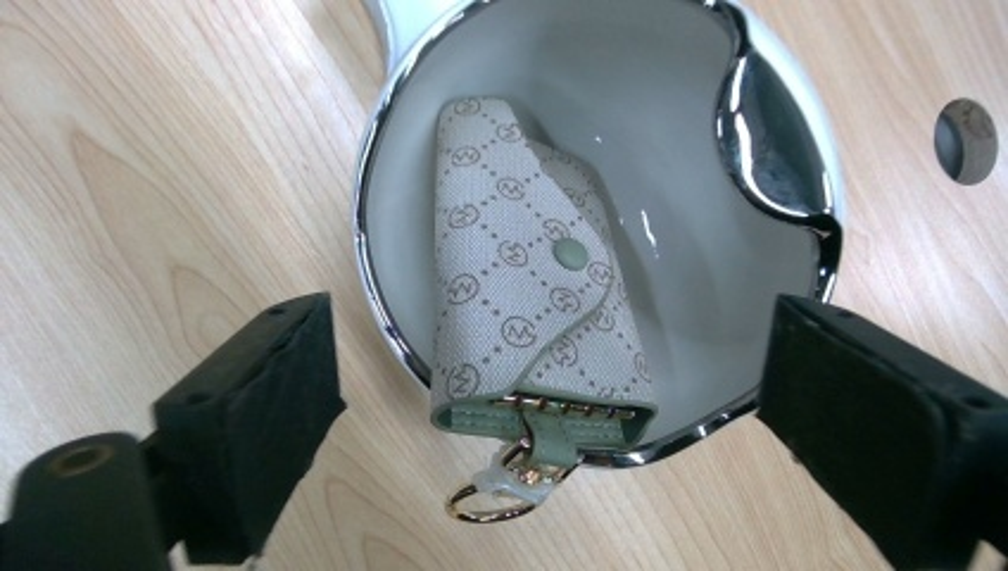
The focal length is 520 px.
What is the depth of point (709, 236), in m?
0.167
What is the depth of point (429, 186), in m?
0.161
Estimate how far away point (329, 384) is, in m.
0.092
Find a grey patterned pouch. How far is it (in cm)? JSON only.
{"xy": [540, 384], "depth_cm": 12.3}
